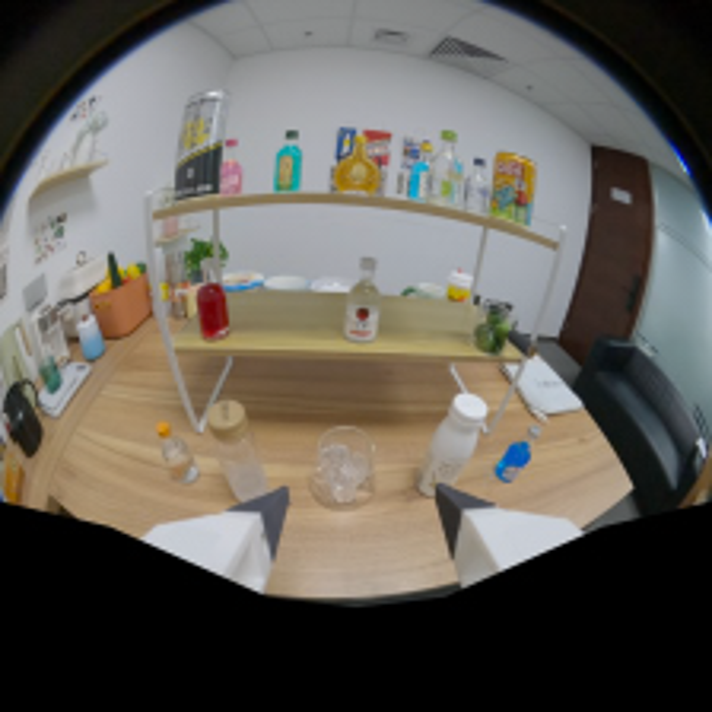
1. Which is farther away in this picture, the white bottle at (x=456, y=440) or the spot at pixel (x=538, y=246)?
The spot at pixel (x=538, y=246).
2. How far is the white bottle at (x=456, y=440) to the spot at pixel (x=262, y=236)? A rough figure will do.
2.1 m.
3. hey which is further back, the spot at pixel (x=338, y=402) or the spot at pixel (x=370, y=125)
The spot at pixel (x=370, y=125).
